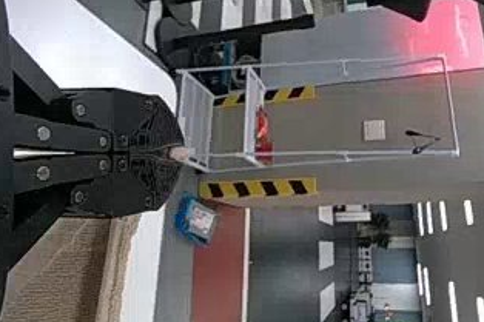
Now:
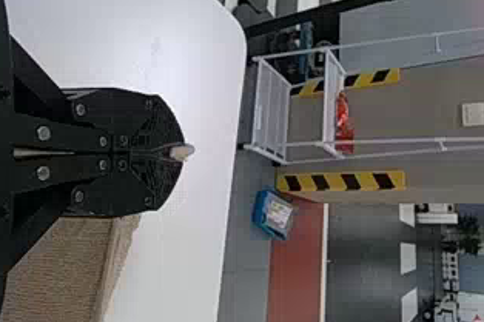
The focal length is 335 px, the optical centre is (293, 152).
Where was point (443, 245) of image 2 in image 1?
[358, 241]
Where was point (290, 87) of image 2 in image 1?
[213, 98]
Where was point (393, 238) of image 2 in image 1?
[311, 238]
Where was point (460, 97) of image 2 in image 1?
[363, 115]
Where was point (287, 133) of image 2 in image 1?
[210, 143]
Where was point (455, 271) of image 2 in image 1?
[369, 264]
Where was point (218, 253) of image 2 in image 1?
[153, 260]
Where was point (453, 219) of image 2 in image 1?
[367, 217]
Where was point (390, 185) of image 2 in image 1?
[304, 191]
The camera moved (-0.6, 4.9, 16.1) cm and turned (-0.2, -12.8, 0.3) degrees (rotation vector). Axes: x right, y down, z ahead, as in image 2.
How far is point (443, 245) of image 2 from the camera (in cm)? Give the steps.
Same point in image 1: (358, 241)
Lens distortion: small
With the camera's turn undone = (358, 241) rotated by (0.2, 12.8, -0.3) degrees = (441, 246)
Disparity in x = 441 - 443 = -2 px, too small to triangulate
Depth by eye ~ 1340.9 cm
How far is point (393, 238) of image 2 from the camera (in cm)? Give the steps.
Same point in image 1: (311, 238)
Lens distortion: small
With the camera's turn undone = (311, 238) rotated by (0.2, 12.8, -0.3) degrees = (389, 240)
Disparity in x = 389 - 393 = -4 px, too small to triangulate
Depth by eye ~ 555.3 cm
